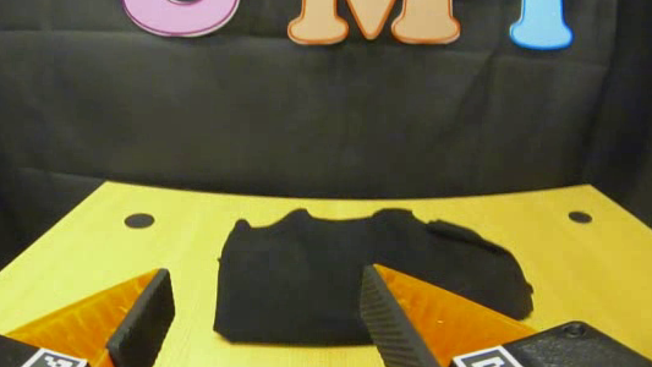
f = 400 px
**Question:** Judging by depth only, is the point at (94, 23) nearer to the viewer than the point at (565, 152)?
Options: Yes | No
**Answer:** Yes

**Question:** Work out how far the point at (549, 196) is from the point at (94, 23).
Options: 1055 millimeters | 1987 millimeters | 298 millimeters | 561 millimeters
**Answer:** 1055 millimeters

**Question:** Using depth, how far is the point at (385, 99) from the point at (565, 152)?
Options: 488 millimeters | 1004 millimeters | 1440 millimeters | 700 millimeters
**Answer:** 488 millimeters

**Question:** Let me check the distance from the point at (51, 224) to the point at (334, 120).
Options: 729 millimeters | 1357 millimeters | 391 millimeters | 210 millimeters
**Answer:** 729 millimeters

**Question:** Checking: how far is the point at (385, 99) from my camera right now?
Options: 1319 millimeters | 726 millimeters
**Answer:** 726 millimeters

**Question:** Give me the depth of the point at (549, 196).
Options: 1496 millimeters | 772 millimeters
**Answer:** 772 millimeters

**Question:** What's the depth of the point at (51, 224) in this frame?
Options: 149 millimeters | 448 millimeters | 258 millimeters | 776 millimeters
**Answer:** 776 millimeters

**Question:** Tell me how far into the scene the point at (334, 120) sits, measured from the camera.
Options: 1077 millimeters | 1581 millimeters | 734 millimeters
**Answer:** 734 millimeters

